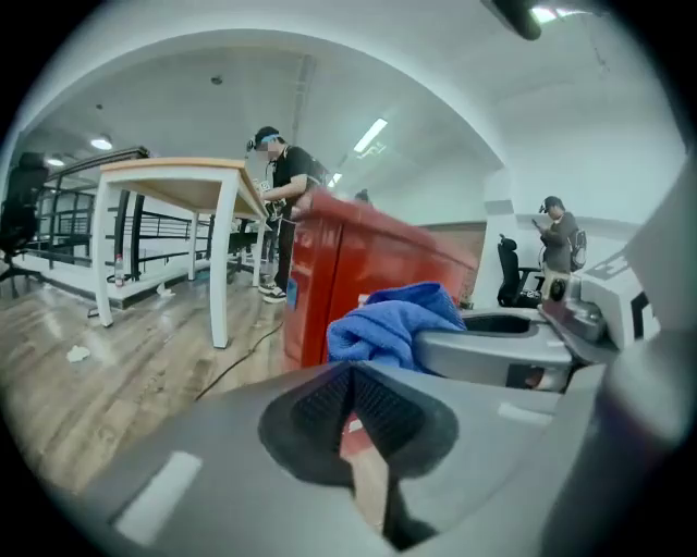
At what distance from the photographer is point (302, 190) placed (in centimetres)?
112.5

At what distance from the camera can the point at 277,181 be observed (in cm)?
118.2

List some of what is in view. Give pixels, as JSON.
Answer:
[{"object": "cloth", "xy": [398, 322]}, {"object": "wooden table", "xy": [180, 185]}, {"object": "red box", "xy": [349, 272]}]

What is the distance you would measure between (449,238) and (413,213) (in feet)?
3.764

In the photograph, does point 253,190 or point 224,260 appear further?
point 253,190

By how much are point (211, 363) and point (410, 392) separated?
722mm

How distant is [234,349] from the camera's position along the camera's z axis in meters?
0.588

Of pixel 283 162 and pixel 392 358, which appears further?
pixel 283 162

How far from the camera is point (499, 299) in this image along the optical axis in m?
1.451

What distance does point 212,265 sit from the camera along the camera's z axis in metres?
0.503

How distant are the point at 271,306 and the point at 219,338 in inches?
24.28

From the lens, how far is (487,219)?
6.069 ft

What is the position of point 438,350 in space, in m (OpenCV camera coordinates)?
(0.059, 0.048, 0.098)

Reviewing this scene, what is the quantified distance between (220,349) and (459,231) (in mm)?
3288

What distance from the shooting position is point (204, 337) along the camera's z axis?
0.589m

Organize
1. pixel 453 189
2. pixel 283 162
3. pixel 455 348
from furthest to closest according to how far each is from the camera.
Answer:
pixel 453 189 > pixel 283 162 > pixel 455 348

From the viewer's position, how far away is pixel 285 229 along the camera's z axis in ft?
4.027

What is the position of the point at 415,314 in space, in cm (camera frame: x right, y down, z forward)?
(4.9, 2.6, 11.7)
